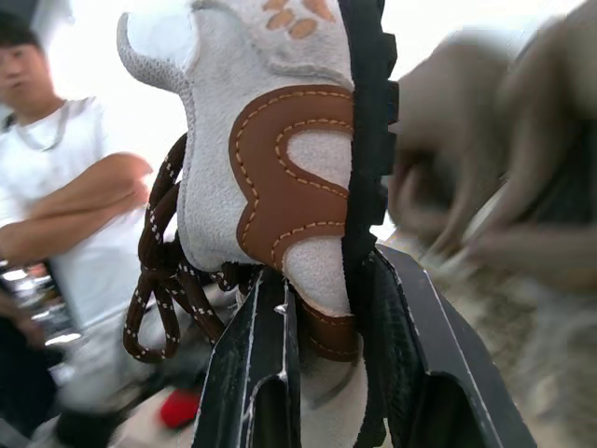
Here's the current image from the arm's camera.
From the viewpoint of this shot, is the spot at pixel (x=363, y=130) under 53 millimetres away? no
Estimate the camera's range to the spot at pixel (x=469, y=331). 65 millimetres
How far is it from the spot at pixel (x=306, y=114) over to the spot at pixel (x=397, y=330)? 45 millimetres
Tell me how far into the scene the spot at pixel (x=306, y=114) sits, measured from the camera. 73 millimetres
How far off is the spot at pixel (x=397, y=330) from whoever took this picture? 64 millimetres
What's the distance to the spot at pixel (x=216, y=170) from the camera position? 78 millimetres
